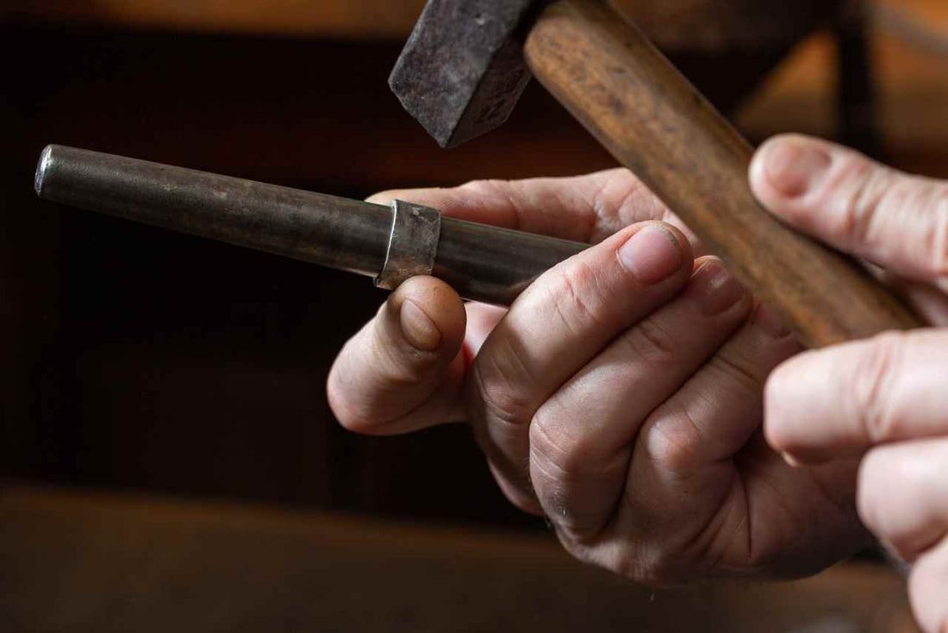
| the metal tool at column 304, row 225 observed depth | 311 mm |
